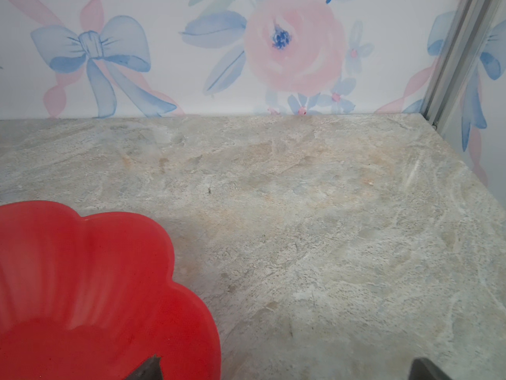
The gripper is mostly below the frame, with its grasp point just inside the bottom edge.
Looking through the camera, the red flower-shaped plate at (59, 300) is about 18.4 cm away.
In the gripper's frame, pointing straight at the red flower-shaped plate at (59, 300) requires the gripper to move down.
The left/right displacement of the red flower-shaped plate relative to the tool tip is 15.8 cm to the left.
